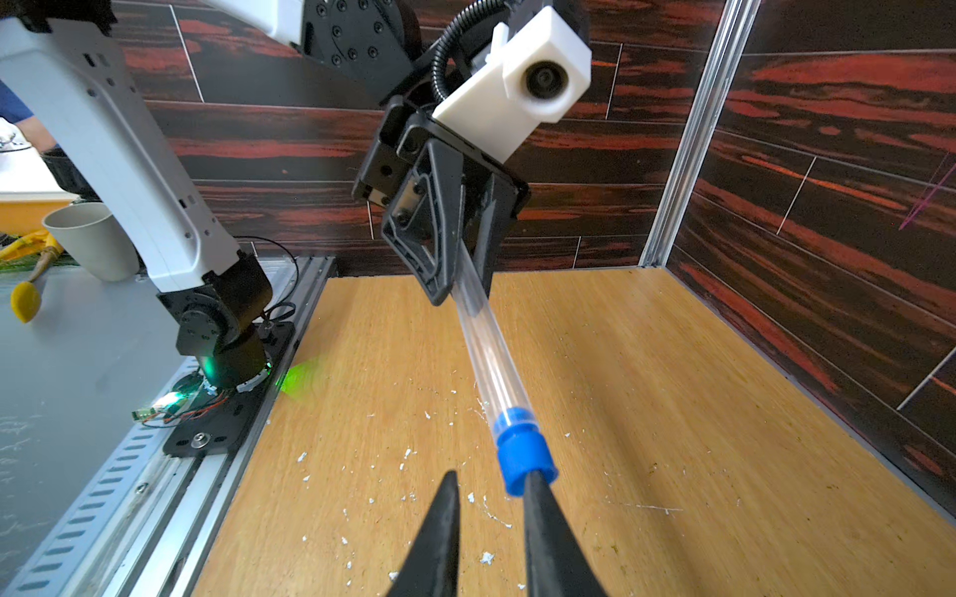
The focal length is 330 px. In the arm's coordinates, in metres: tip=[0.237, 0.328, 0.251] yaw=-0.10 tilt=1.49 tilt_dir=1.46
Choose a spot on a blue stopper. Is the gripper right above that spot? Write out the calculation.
Blue stopper: pixel (522, 448)
Going straight down, the gripper lands: below the picture
Error right in the picture: about 0.010 m
Error up in the picture: about 0.007 m
Picture right, in the arm's axes = (cos(yaw), sin(yaw)) = (cos(-0.10), sin(-0.10)) = (0.995, -0.100)
Picture up, in the arm's axes = (-sin(yaw), cos(yaw)) = (0.100, 0.995)
Move = error right * picture right + error up * picture up = 0.010 * (0.995, -0.100) + 0.007 * (0.100, 0.995) = (0.011, 0.006) m
Goal = tip + move = (0.237, 0.328) + (0.011, 0.006) = (0.248, 0.334) m
Length of the move = sqrt(0.011^2 + 0.006^2) = 0.013 m
Lined up (within 0.02 m)? 0.013 < 0.02, so yes
